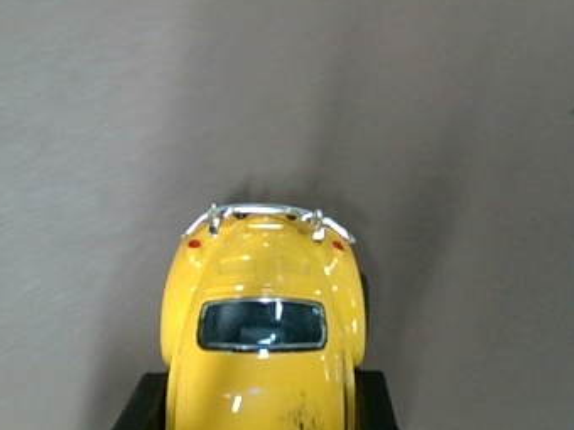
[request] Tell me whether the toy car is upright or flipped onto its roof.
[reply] The toy car is upright, with its roof facing the camera.
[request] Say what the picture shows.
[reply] The picture shows a yellow Beetle-style toy car between black gripper fingers over a plain grey surface.
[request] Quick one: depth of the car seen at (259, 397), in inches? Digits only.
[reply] 5.5
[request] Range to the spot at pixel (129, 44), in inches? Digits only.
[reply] 6.8
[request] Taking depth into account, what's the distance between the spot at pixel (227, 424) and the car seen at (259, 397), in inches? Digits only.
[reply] 0.3
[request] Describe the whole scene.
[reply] A shiny yellow toy car with a silver bumper and a dark rear window is at the bottom of the view, between two black gripper fingers. The surface around it is plain grey with soft shadows, and nothing else is on it.
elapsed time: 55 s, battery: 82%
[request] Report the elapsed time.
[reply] The elapsed time is 55 s.
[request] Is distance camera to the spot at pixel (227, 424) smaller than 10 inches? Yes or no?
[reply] yes
